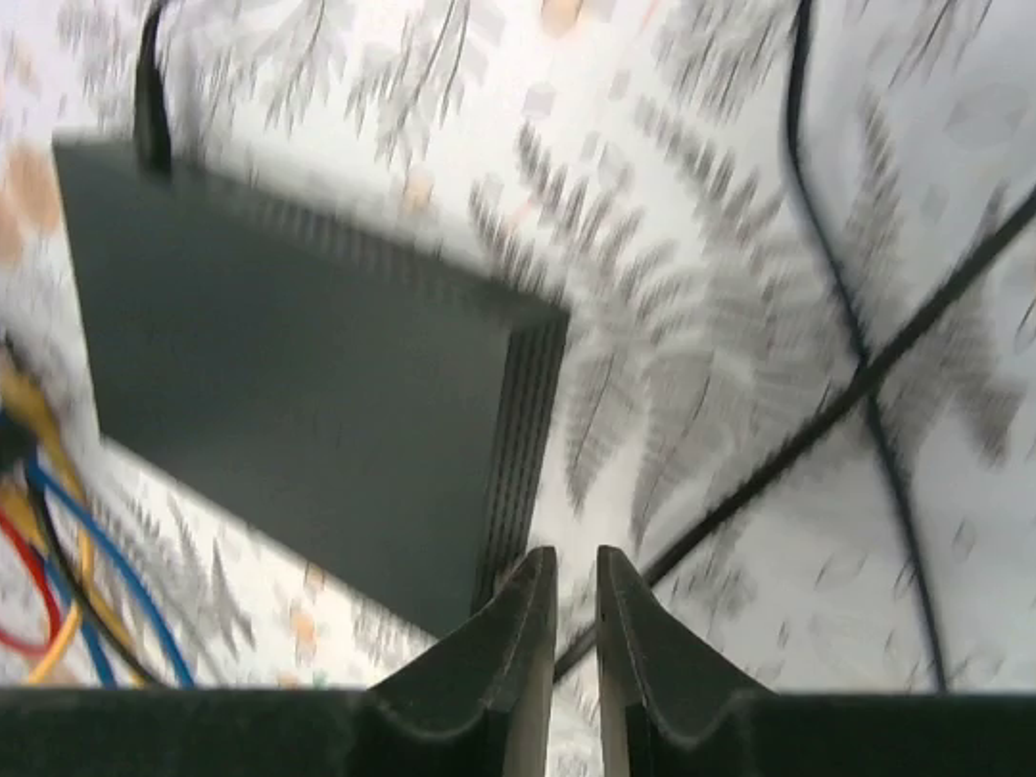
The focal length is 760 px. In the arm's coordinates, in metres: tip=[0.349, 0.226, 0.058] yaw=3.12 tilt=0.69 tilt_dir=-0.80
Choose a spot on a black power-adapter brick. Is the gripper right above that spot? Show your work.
Black power-adapter brick: at (348, 388)
Spot straight below the gripper: (663, 489)
Offset right in the picture ≈ -0.073 m
Offset up in the picture ≈ 0.020 m
Picture right, in the arm's axes = (cos(yaw), sin(yaw)) = (cos(3.12), sin(3.12)) = (-1.000, 0.022)
Picture up, in the arm's axes = (-sin(yaw), cos(yaw)) = (-0.022, -1.000)
Move = offset right × picture right + offset up × picture up = -0.073 × (-1.000, 0.022) + 0.020 × (-0.022, -1.000) = (0.073, -0.022) m
New position = tip + move = (0.349, 0.226) + (0.073, -0.022) = (0.422, 0.204) m
Distance to move = √(0.073² + (-0.022)²) = 0.076 m
Lined up (within 0.02 m)? 0.076 ≥ 0.02, so no
